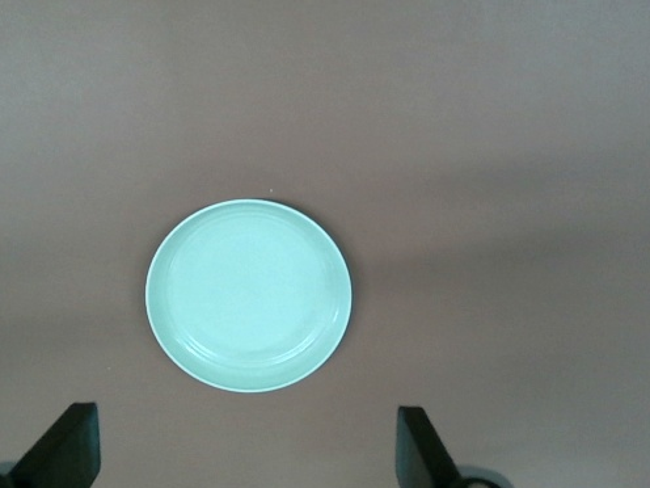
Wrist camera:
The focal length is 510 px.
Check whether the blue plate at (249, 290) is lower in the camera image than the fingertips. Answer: No.
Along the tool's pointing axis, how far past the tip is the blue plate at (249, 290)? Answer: I'd say 13.3 inches.
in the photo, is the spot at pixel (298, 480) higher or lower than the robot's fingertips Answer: The spot at pixel (298, 480) is lower in the photo.
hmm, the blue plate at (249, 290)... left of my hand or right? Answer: That's left.
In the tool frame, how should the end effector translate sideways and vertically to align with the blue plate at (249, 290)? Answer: Move 0.9 inches to the left and 1.4 inches down.
